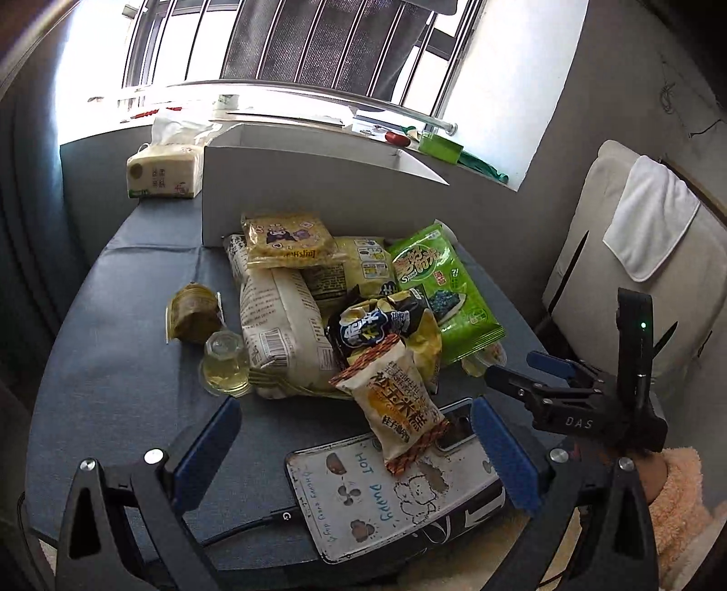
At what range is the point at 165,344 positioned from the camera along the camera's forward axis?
0.183 m

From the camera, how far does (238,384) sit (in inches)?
7.00

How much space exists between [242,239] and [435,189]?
22.8 centimetres

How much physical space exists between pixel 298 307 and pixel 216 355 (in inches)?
2.62

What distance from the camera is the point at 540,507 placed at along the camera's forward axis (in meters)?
0.045

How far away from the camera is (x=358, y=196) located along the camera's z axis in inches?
11.34

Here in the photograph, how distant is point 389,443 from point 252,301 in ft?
0.440

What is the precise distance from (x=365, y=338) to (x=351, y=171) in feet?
0.594

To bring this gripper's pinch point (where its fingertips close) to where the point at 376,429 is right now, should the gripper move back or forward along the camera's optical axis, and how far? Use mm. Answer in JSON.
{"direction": "forward", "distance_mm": 28}

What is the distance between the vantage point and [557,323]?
77.3 cm

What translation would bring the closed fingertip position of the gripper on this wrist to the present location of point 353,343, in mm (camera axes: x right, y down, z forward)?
(-3, -14, 71)

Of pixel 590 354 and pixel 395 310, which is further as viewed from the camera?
pixel 590 354

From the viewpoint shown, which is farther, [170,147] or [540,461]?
[170,147]

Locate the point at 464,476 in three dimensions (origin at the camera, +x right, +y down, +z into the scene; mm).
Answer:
(75, 115, 164)

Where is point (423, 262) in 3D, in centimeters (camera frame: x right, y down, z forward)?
(6.5, -5.1, 27.2)

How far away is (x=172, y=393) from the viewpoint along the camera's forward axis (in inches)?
6.25

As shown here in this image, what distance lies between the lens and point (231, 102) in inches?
20.52

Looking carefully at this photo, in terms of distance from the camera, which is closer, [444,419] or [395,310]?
[444,419]

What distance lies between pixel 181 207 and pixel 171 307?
0.252 m

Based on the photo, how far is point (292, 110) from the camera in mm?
724

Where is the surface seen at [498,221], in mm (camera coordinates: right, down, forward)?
(409, -272, 711)

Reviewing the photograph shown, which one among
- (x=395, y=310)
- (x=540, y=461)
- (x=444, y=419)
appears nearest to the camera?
(x=540, y=461)

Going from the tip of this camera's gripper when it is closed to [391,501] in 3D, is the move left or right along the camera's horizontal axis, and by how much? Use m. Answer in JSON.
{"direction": "right", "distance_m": 0.020}

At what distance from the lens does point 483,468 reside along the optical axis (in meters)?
0.171

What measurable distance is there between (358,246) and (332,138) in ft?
0.881

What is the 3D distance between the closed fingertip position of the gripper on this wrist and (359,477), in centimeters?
6.7

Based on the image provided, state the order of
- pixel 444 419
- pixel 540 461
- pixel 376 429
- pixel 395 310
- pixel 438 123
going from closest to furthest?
pixel 540 461
pixel 376 429
pixel 444 419
pixel 395 310
pixel 438 123
